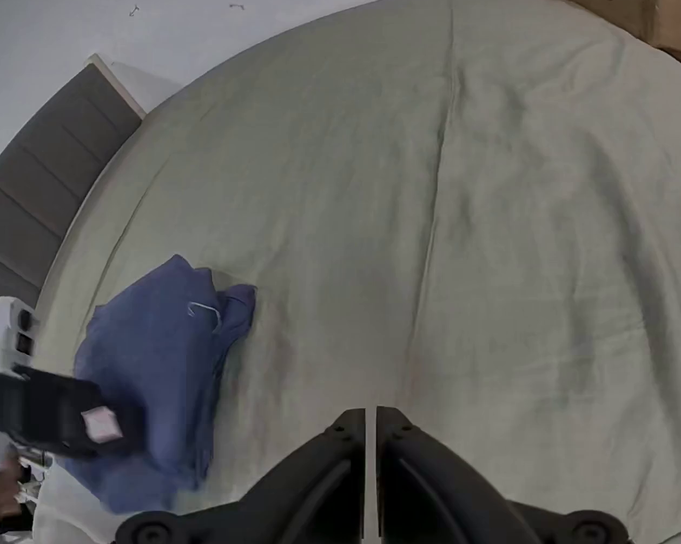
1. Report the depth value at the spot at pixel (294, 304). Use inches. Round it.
9 inches
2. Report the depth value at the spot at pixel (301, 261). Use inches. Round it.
9 inches
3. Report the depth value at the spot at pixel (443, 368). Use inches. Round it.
6 inches
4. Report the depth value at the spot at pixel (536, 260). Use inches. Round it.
7 inches
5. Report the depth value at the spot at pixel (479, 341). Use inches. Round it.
6 inches
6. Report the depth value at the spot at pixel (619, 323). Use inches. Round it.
5 inches
